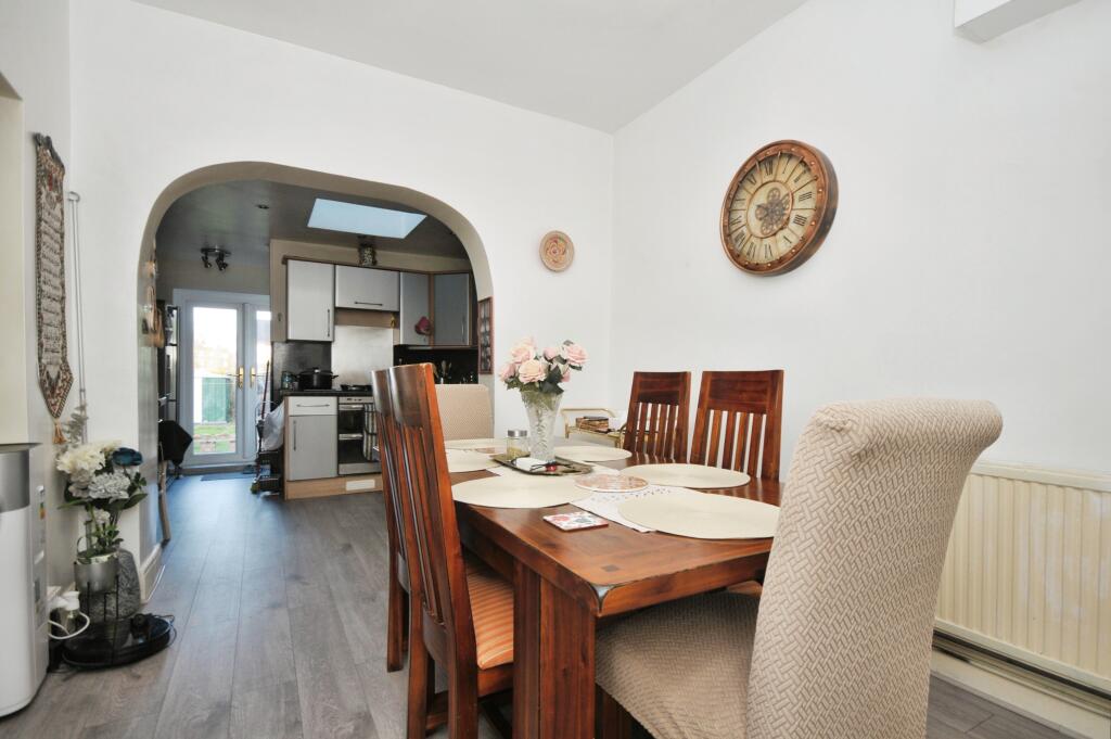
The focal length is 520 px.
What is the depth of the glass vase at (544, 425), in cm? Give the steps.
Endpoints: (542, 391), (536, 458)
Physical size ≈ 23.3 cm
Apparent size = √((542 − 536)² + (458 − 391)²) = 67 px
Distance from the camera = focal length × physical size ÷ apparent size = 520 × 23.3 ÷ 67 = 180.8 cm
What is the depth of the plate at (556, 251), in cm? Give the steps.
Endpoints: (557, 230), (557, 273)
Physical size ≈ 29.0 cm
Apparent size = 273 − 230 = 43 px
Distance from the camera = focal length × physical size ÷ apparent size = 520 × 29.0 ÷ 43 = 350.7 cm
